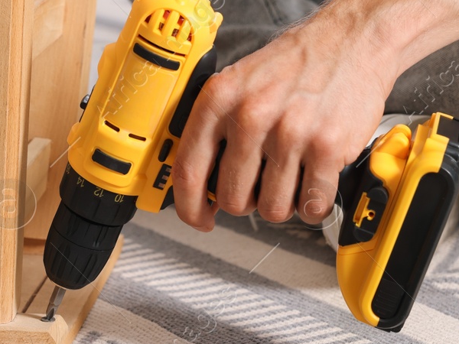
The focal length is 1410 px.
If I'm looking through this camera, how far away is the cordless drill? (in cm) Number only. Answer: 73.9
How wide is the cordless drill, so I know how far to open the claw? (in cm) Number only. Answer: 19.9
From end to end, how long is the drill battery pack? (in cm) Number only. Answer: 11.6
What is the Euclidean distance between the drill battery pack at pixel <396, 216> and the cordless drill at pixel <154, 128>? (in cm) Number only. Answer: 13.6
